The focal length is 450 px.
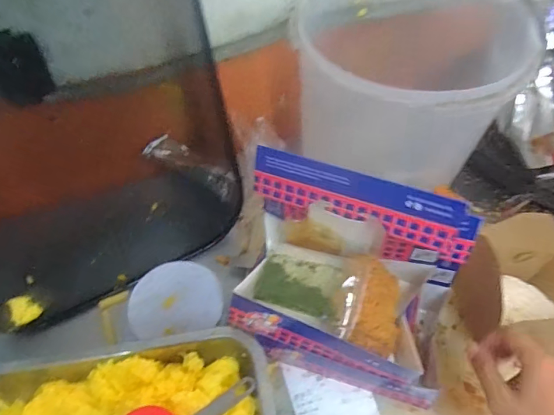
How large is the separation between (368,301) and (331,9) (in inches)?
14.21

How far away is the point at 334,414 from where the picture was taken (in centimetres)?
44.4

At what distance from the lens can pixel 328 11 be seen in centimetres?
56.0

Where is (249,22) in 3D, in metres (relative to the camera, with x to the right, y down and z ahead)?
(-0.036, -0.234, 0.572)

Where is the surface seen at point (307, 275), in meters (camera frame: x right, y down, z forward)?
(0.029, 0.067, 0.455)

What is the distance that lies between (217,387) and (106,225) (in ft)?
0.982

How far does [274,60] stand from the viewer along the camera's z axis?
0.636 meters

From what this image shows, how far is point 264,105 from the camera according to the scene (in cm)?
69.1

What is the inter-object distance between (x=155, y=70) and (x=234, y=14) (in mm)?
124

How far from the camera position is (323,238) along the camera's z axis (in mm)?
471

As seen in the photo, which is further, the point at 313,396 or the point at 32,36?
the point at 32,36

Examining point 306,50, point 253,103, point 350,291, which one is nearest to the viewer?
point 350,291

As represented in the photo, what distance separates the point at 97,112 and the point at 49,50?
0.105m

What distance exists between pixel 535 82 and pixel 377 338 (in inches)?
13.78

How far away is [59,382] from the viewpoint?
0.446 meters

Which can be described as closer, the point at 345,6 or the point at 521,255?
the point at 521,255

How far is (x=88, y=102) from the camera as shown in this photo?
1.961 ft

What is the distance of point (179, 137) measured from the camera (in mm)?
662

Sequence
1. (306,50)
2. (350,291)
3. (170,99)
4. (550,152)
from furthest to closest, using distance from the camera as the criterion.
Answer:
(170,99) > (550,152) > (306,50) > (350,291)

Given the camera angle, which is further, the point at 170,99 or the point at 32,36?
the point at 170,99

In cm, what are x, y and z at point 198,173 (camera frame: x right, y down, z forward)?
(-10.9, -4.7, 62.0)

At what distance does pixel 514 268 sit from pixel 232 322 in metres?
0.314

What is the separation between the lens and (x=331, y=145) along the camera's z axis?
59.3cm
